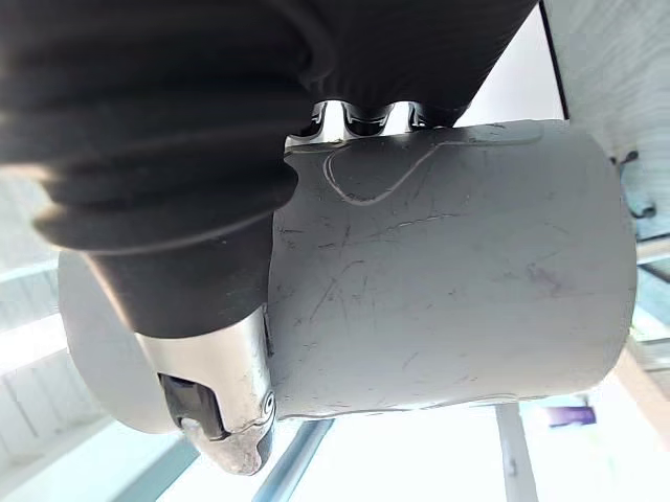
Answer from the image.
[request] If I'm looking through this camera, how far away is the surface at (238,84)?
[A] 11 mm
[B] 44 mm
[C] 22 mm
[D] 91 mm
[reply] [B] 44 mm
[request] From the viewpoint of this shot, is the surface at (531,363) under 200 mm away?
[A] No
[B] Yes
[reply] [B] Yes
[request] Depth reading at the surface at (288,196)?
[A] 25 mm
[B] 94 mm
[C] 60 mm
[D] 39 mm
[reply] [C] 60 mm
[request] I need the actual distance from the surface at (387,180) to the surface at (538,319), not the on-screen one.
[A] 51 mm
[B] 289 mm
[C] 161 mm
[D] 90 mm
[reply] [A] 51 mm
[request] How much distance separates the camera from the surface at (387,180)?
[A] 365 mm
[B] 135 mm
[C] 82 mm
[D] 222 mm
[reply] [C] 82 mm
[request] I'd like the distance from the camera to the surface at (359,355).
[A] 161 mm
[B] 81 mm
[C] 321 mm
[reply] [B] 81 mm
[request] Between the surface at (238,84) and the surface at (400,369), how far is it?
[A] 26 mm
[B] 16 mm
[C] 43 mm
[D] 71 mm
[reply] [D] 71 mm
